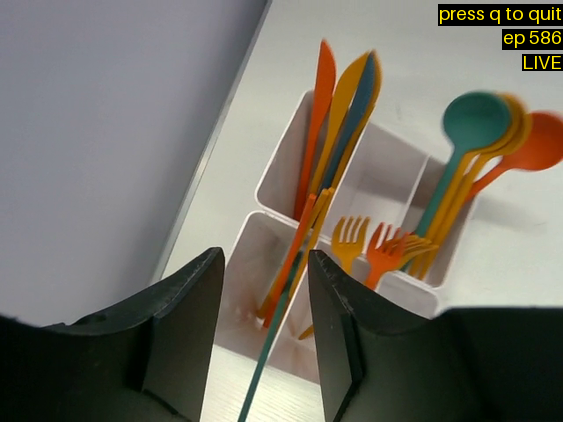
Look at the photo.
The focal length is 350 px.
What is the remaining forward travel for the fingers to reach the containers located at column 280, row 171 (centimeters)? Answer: 10.9 cm
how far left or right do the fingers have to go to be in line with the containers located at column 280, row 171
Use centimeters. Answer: right 0.7 cm
